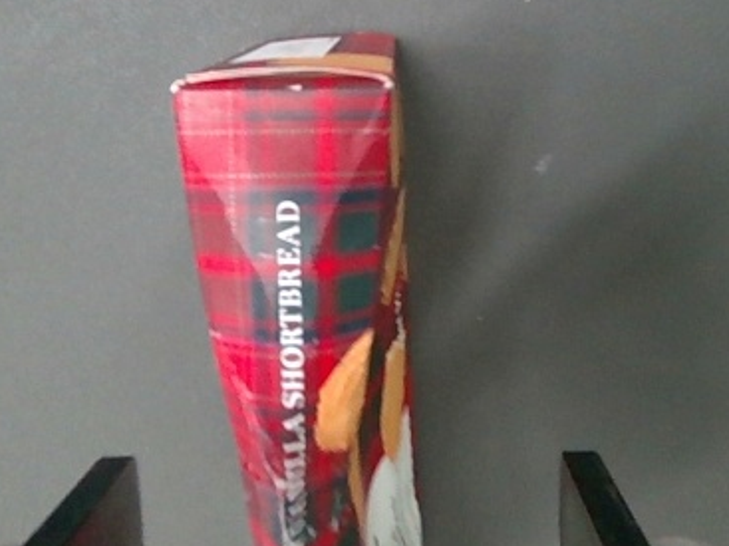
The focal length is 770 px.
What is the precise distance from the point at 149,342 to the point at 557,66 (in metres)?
0.168

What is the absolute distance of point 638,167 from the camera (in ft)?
0.825

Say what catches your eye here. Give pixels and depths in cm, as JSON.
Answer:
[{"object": "box", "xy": [304, 288], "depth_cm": 14.9}]

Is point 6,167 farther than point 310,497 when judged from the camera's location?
Yes

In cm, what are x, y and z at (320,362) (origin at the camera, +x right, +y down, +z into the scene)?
(-0.8, 1.7, 15.4)

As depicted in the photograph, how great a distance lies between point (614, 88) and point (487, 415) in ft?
0.409

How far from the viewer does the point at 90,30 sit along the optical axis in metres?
0.240

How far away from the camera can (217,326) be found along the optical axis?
156 millimetres

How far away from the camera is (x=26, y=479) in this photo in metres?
0.296

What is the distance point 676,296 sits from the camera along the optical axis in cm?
26.7

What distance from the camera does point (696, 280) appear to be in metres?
0.265

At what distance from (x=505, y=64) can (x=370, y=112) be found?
0.375ft

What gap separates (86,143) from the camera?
0.253 meters

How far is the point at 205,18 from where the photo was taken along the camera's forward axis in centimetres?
23.8

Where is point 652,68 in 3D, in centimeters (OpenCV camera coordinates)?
(9.3, -6.6, 24.0)

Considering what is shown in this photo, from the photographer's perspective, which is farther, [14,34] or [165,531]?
[165,531]

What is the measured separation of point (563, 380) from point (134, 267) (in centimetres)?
15.6

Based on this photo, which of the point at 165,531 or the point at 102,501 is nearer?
the point at 102,501
